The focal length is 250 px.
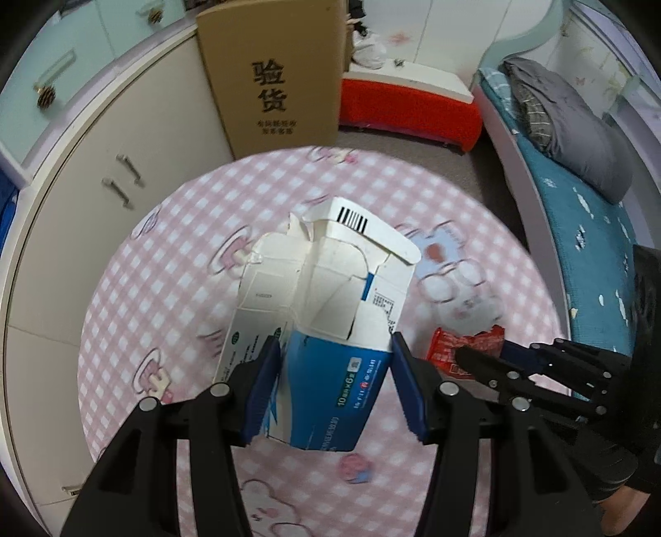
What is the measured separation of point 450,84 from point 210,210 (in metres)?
1.357

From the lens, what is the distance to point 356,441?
106 mm

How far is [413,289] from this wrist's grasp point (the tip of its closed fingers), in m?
0.111

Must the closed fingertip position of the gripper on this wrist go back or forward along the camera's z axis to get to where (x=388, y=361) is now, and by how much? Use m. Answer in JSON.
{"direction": "back", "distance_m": 0.025}

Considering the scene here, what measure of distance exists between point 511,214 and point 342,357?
1.438 metres

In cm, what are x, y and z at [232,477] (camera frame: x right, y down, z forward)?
(-2.4, 4.8, 4.3)

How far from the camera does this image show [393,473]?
158mm

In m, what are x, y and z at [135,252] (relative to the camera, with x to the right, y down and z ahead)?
(-0.214, -0.026, 0.215)

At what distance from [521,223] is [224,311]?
4.772 ft

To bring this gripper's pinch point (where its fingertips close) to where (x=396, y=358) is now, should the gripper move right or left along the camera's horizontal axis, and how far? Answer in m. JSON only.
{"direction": "right", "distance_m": 0.028}

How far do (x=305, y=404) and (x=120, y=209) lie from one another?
24.39 inches

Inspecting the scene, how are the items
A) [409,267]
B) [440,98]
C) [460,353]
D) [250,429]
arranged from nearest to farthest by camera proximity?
[250,429]
[409,267]
[460,353]
[440,98]

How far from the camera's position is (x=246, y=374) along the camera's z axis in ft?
0.276

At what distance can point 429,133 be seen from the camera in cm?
113.1

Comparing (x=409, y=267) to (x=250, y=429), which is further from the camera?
(x=409, y=267)

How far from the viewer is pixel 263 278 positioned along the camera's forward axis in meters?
0.108

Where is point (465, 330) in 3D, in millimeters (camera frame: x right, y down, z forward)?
(119, 48, 202)

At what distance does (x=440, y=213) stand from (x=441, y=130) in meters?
1.202

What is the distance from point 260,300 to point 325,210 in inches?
1.89

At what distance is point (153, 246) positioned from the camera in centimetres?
21.8

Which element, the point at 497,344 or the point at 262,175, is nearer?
the point at 497,344

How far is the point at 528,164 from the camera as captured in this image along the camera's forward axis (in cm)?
72.6

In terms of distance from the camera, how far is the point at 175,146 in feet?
1.910

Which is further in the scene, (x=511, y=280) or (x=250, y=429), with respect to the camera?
(x=511, y=280)

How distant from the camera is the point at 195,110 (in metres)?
0.619

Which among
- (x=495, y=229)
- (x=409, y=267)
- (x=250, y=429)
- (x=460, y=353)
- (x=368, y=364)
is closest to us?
(x=250, y=429)

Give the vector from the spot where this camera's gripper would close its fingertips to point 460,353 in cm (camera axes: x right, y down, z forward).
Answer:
(8.5, 1.6, 1.6)
